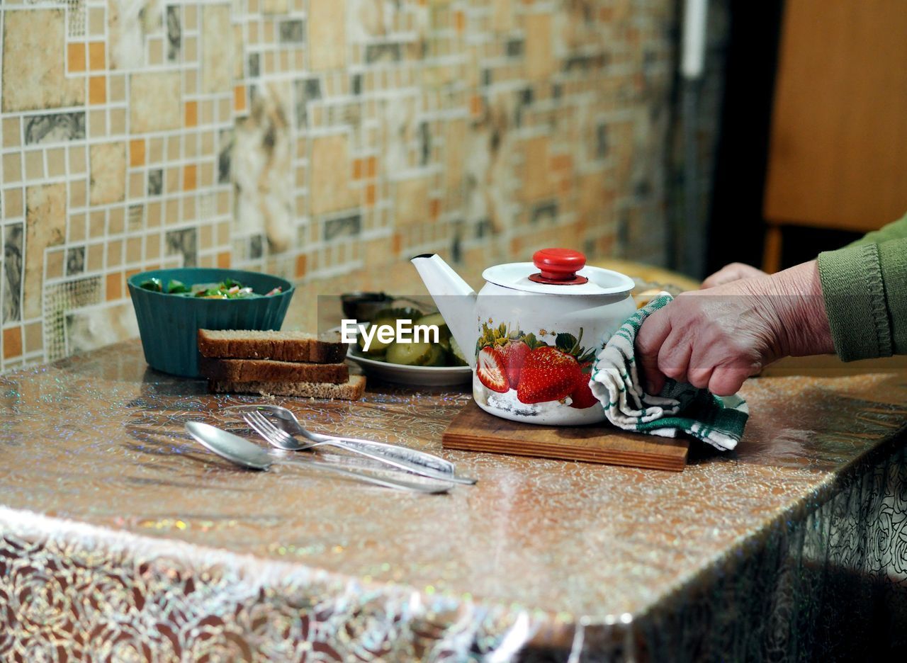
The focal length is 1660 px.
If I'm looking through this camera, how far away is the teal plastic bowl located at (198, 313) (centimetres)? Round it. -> 139 centimeters.
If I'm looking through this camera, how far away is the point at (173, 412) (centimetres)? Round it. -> 131 centimeters.
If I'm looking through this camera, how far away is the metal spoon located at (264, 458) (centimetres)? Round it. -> 119 centimeters.
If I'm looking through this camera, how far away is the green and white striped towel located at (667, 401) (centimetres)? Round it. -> 127 centimeters.
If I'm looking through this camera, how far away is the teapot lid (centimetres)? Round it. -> 127 centimeters.
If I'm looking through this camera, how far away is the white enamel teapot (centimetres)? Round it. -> 124 centimeters.
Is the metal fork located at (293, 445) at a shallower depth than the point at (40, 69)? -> Yep.
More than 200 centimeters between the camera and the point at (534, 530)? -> Nope.
